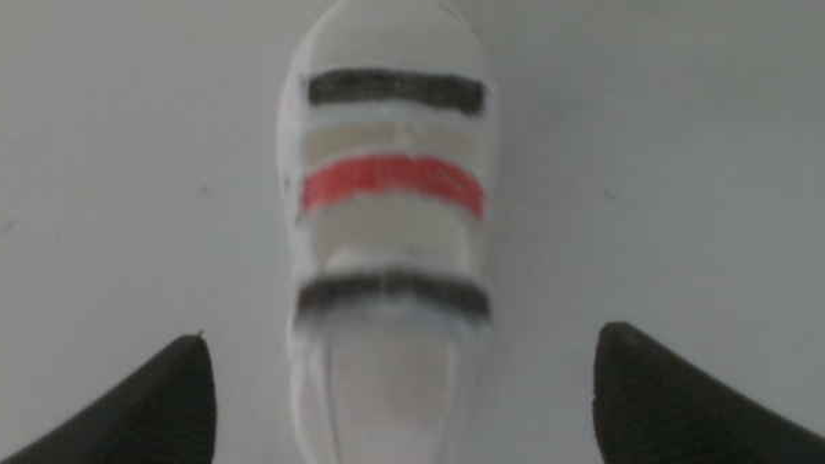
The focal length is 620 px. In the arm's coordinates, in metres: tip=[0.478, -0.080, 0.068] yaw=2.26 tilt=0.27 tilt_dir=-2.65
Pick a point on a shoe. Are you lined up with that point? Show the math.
Shoe: at (386, 203)
Spot straight below the gripper: (398, 321)
Error right in the image ≈ -0.001 m
Error up in the image ≈ 0.028 m
Image right, in the arm's axes = (cos(yaw), sin(yaw)) = (cos(2.26), sin(2.26)) = (-0.636, 0.772)
Image up, in the arm's axes = (-sin(yaw), cos(yaw)) = (-0.772, -0.636)
Move = error right * image right + error up * image up = -0.001 * (-0.636, 0.772) + 0.028 * (-0.772, -0.636) = (-0.021, -0.019) m
New position = tip + move = (0.478, -0.080) + (-0.021, -0.019) = (0.457, -0.099) m
Length of the move = sqrt((-0.021)^2 + (-0.019)^2) = 0.028 m
Lined up (within 0.02 m)? 0.028 >= 0.02, so no
